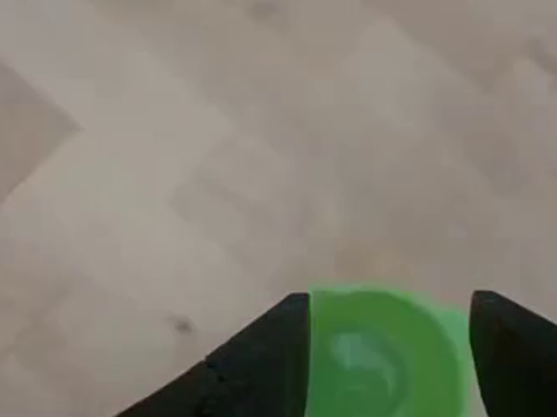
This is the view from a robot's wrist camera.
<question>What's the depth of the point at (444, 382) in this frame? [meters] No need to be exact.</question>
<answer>0.22 meters, roughly.</answer>
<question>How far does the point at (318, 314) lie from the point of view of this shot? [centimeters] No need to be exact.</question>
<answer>That's 23 centimeters.</answer>
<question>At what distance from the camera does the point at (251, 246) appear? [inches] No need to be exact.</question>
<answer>The camera is 9 inches from the point at (251, 246).</answer>
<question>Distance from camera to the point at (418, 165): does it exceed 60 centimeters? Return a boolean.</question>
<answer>False</answer>
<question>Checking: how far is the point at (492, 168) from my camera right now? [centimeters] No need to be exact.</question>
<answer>The depth is 26 centimeters.</answer>
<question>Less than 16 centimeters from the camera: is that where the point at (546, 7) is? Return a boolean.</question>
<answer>False</answer>
